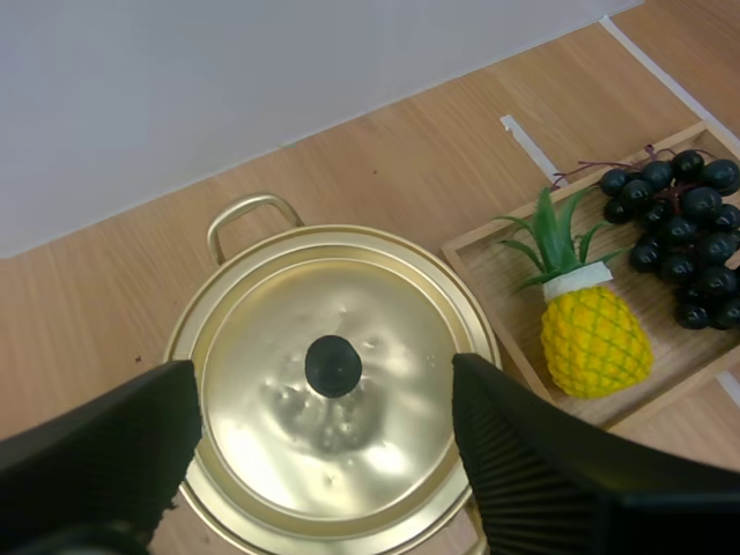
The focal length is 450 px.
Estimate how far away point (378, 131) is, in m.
0.38
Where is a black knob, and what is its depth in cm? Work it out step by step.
Position in the image: (332, 359)
Endpoints: (333, 335), (333, 397)
Span in the image = 397 - 335 = 62 px
True span ≈ 3.0 cm
Distance = focal length * true span / span in the image = 450 * 3.0 / 62 = 21.8 cm
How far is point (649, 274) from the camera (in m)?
0.33
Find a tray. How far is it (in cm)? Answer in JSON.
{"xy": [689, 357], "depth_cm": 30.5}
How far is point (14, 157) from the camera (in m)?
0.26
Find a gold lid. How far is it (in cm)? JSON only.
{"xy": [340, 459], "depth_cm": 21.4}
